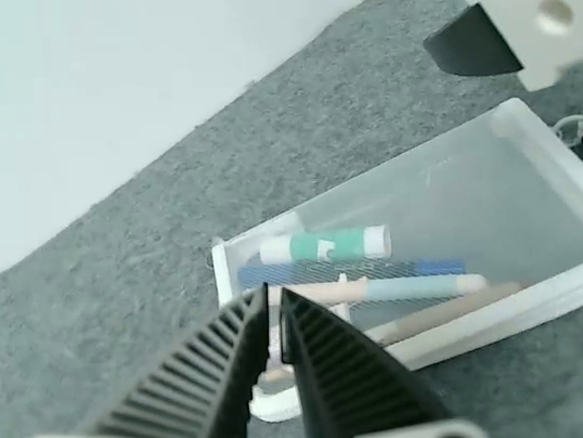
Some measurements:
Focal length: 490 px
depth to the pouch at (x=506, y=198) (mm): 249
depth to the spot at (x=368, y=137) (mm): 329
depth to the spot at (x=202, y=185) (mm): 383
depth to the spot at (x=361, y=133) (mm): 334
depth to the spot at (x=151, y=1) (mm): 430
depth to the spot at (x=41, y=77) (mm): 420
